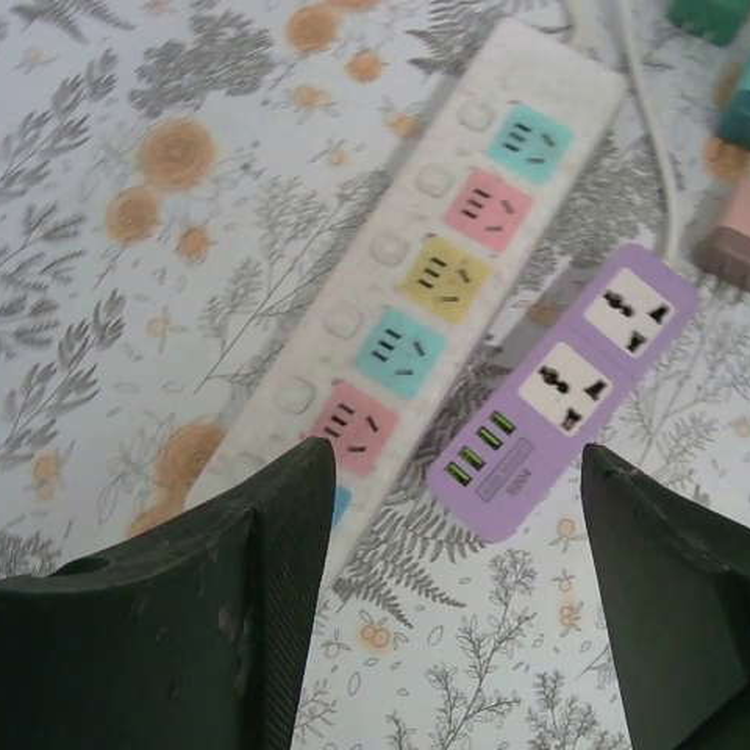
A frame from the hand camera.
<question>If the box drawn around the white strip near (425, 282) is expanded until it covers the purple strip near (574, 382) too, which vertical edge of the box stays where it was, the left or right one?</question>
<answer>Left.</answer>
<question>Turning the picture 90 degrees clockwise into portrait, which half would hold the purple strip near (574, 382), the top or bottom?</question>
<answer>Bottom.</answer>
